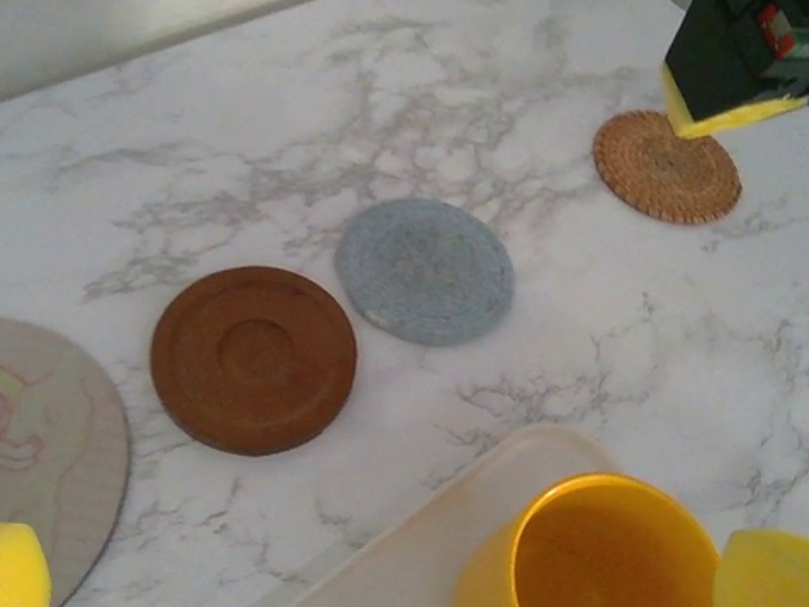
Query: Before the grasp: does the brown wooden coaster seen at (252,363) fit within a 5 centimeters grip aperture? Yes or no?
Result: No
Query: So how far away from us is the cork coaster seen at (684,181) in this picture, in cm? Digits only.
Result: 46.7
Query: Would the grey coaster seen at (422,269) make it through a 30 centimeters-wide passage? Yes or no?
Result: Yes
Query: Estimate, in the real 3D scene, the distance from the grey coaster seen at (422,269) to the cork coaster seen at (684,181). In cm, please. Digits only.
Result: 21.4
